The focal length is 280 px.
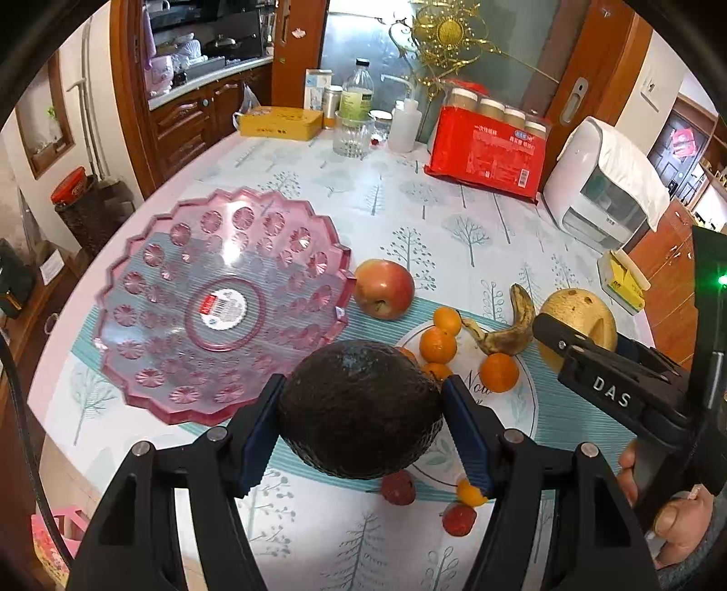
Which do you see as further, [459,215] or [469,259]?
[459,215]

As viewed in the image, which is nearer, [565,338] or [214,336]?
[565,338]

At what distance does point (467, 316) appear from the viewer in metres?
0.339

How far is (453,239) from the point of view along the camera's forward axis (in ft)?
1.374

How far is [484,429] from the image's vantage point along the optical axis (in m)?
0.075

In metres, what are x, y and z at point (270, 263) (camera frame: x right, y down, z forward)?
(-0.108, -0.052, 0.314)

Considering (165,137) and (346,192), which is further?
(165,137)

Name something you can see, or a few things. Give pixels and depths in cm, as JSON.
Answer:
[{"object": "empty pink tray", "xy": [150, 291], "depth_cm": 25.2}, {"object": "dark avocado", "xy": [358, 409], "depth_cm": 8.8}]

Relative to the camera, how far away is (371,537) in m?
0.189

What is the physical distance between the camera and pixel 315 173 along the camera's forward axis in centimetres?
46.2

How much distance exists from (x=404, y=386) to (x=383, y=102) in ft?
2.412

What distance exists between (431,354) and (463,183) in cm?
43.6

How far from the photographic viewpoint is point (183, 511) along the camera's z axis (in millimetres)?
168

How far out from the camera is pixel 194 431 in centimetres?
21.5

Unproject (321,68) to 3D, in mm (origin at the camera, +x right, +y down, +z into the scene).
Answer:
(-103, -620, 520)

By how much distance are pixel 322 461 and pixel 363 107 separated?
66.4 centimetres

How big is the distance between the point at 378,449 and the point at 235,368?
0.652 feet

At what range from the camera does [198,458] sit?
0.197 ft
